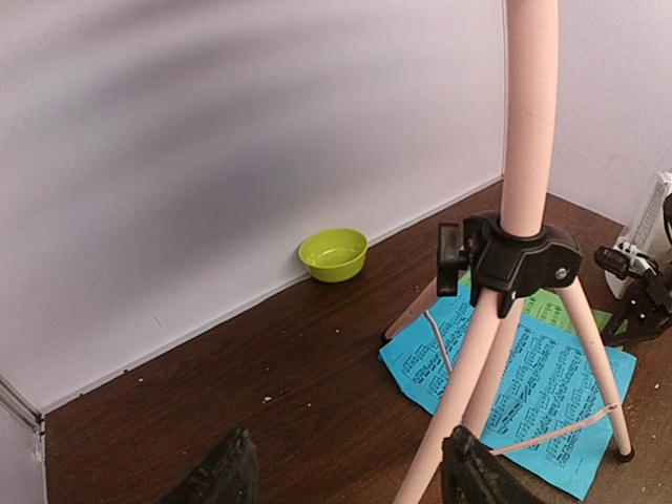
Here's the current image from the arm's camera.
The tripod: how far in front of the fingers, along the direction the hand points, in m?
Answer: 0.060 metres
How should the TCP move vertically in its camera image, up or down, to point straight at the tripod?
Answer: Up
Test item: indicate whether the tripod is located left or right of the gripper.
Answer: Right
